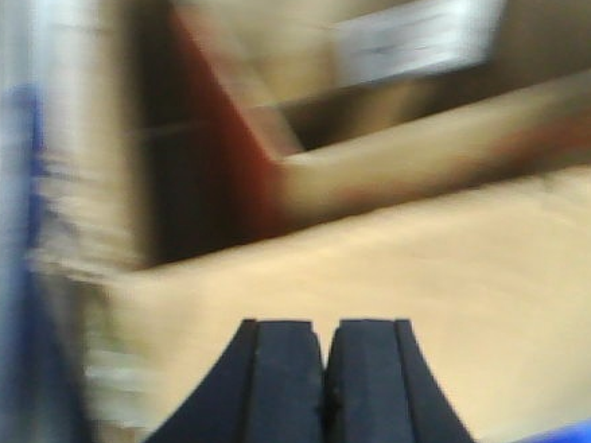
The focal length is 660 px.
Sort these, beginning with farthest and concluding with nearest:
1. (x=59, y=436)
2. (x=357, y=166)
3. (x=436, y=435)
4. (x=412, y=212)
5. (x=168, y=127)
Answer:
(x=168, y=127)
(x=59, y=436)
(x=357, y=166)
(x=412, y=212)
(x=436, y=435)

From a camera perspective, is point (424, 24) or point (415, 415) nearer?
point (415, 415)

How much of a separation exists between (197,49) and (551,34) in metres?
0.20

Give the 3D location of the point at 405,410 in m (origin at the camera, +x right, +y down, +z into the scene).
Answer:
(0.014, 0.023, 0.084)

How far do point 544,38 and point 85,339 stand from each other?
299mm

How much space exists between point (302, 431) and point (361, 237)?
0.12m

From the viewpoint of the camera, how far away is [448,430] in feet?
0.27

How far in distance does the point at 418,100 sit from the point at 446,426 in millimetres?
353

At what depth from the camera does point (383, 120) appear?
41.7 centimetres

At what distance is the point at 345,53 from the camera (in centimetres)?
37.6

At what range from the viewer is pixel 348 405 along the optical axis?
0.09 meters

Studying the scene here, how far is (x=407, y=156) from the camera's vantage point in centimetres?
26.0

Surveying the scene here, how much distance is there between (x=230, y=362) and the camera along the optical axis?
0.309ft

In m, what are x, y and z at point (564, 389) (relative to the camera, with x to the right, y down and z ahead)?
(0.119, 0.074, 0.299)

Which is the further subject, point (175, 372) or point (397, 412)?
point (175, 372)

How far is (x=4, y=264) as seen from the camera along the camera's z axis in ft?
1.30

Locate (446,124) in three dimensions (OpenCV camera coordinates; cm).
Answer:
(6.0, -3.9, 26.1)

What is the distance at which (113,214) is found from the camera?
20.8 centimetres

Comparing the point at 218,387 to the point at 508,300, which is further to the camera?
the point at 508,300

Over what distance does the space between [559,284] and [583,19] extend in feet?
0.57

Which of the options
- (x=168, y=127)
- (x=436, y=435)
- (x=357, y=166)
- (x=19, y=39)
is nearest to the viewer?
(x=436, y=435)

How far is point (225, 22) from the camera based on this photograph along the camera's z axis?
0.34 metres

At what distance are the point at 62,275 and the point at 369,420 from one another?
0.12m
